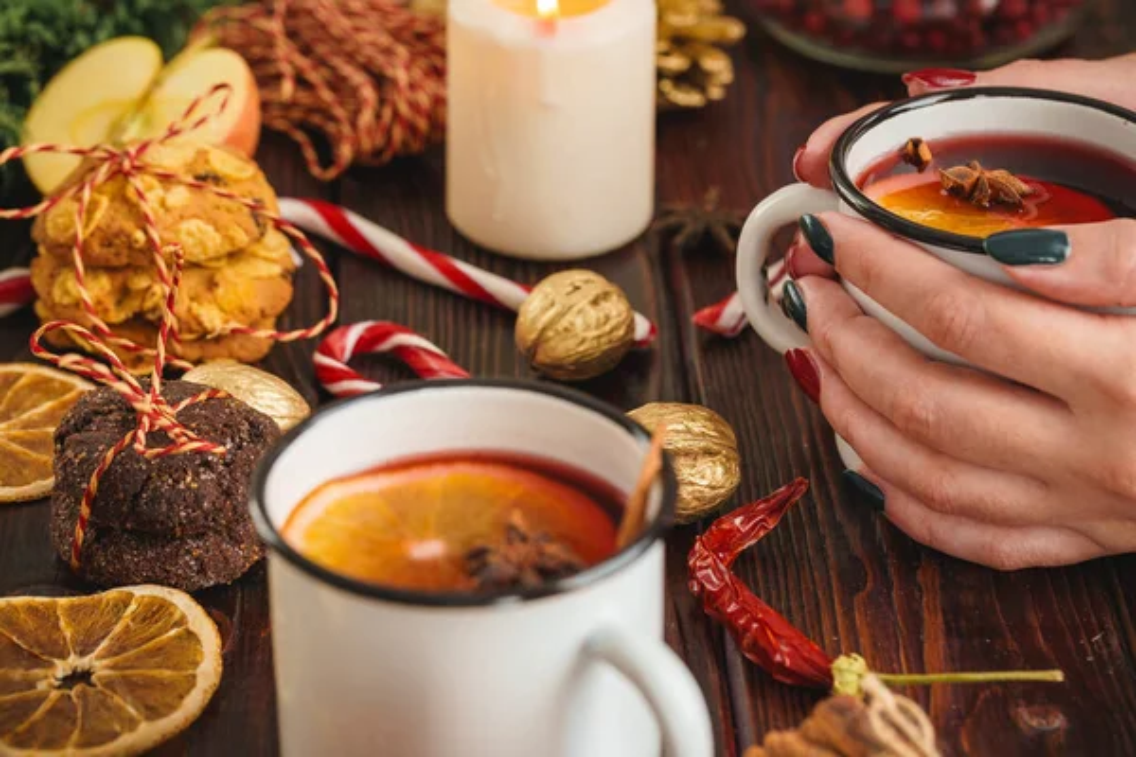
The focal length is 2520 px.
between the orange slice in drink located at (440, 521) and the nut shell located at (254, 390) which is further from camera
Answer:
the nut shell
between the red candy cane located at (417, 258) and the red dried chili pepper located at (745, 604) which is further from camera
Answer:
the red candy cane
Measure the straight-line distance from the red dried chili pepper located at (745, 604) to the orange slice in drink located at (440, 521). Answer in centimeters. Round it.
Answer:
11 centimeters
